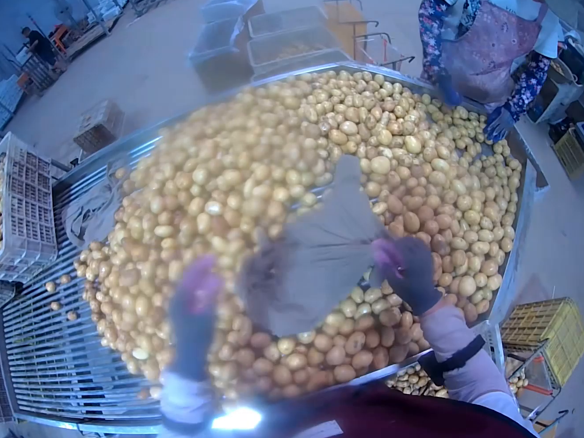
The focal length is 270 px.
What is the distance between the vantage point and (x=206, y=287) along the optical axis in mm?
329

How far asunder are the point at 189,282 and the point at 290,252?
0.33 meters

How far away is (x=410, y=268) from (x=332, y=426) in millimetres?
262

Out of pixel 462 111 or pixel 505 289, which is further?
pixel 462 111

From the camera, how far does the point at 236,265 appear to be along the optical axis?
2.022 feet

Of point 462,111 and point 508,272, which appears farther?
point 462,111

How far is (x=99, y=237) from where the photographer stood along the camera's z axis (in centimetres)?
71.7

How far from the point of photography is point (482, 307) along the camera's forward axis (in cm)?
52.2

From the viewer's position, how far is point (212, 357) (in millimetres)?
532

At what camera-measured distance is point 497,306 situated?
493 millimetres

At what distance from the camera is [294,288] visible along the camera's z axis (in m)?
0.58

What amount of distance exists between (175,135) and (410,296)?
871 millimetres

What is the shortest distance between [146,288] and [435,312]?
60.5cm

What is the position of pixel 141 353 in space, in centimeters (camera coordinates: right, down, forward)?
(-39.3, 34.3, 56.2)

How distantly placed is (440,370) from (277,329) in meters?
0.34

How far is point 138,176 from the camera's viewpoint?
73.6cm

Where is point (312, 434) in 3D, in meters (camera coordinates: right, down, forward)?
(0.024, 0.259, 0.251)

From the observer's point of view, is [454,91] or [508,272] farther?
[454,91]

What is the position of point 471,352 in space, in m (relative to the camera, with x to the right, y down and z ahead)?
(0.281, 0.206, 0.319)

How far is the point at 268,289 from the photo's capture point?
56.7 cm

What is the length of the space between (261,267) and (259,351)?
185mm
